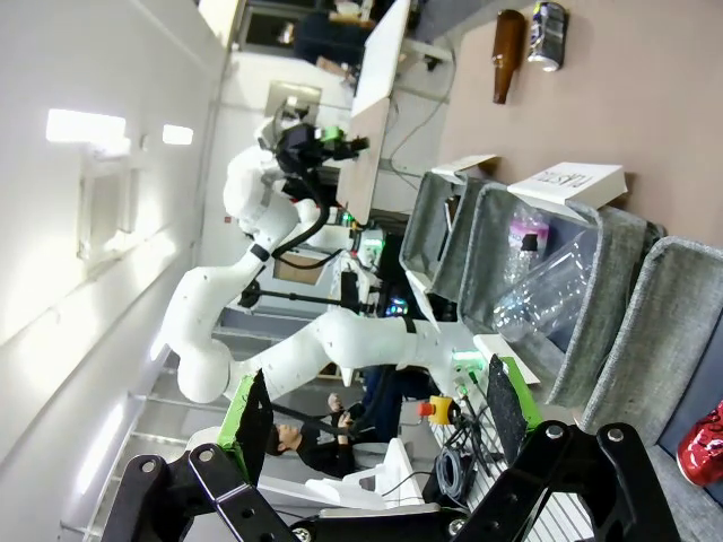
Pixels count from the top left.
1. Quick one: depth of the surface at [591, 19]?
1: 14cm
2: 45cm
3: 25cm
2
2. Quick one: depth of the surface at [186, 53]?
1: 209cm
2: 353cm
2
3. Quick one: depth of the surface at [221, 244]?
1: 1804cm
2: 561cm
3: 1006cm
2
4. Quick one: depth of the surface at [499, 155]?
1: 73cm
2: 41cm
1
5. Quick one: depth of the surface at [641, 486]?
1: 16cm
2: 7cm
2
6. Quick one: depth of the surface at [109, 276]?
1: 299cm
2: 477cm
1
